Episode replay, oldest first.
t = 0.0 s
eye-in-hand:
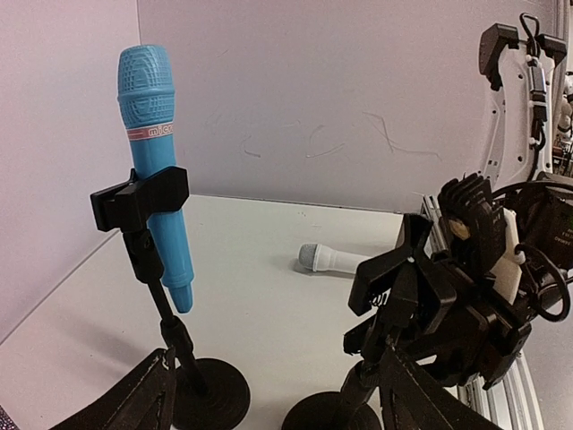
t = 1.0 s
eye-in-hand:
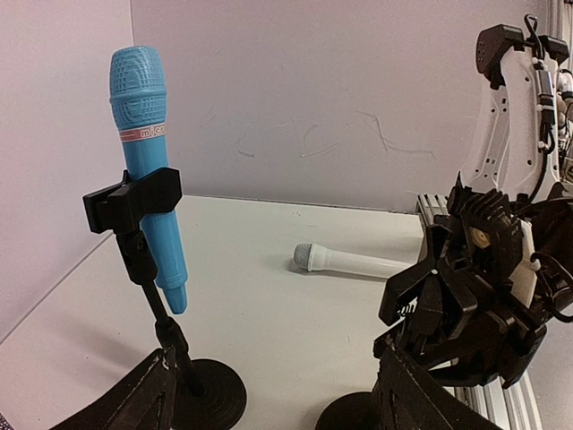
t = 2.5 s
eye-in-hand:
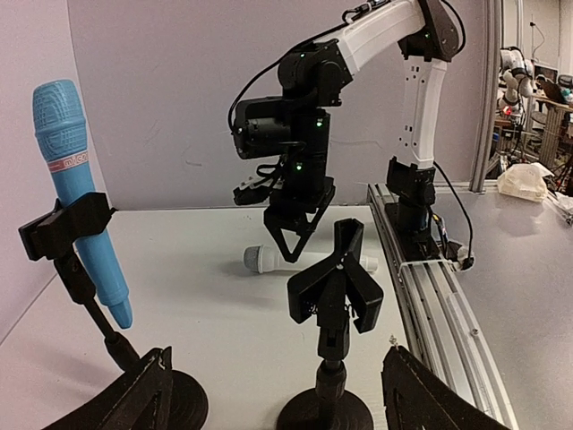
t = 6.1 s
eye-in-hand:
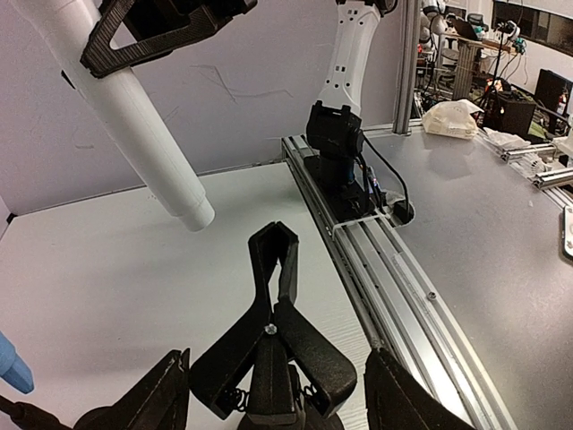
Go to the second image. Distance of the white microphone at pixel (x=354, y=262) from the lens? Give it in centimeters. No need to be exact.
50

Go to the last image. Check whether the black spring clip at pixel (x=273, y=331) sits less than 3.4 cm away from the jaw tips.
Yes.

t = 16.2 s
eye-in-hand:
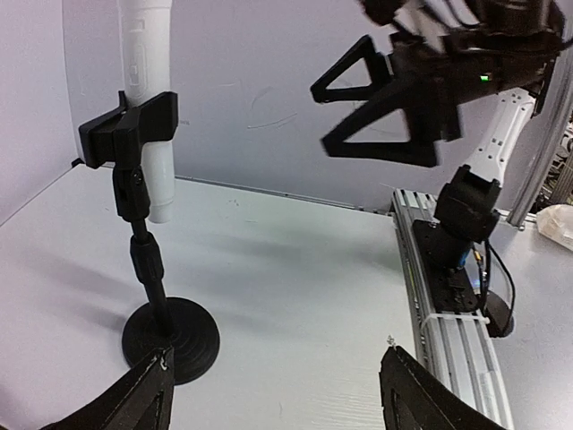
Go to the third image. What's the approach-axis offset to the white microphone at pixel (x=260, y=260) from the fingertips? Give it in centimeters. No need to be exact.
37

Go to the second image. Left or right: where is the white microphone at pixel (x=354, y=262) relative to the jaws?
right

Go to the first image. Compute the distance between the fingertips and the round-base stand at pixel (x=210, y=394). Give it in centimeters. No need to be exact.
29

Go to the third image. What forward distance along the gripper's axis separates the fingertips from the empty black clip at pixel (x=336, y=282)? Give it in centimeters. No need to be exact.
6

